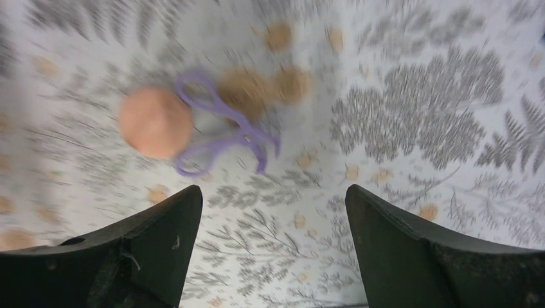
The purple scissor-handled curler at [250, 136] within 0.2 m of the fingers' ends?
yes
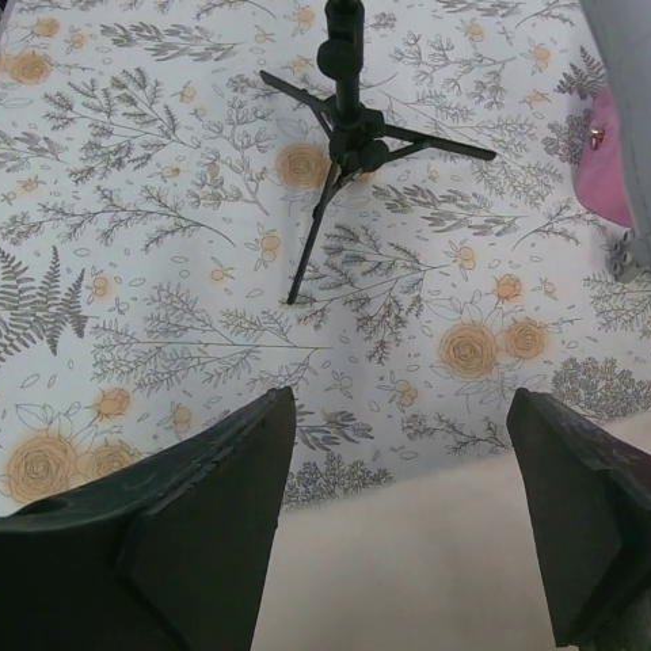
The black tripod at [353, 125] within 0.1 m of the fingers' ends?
no
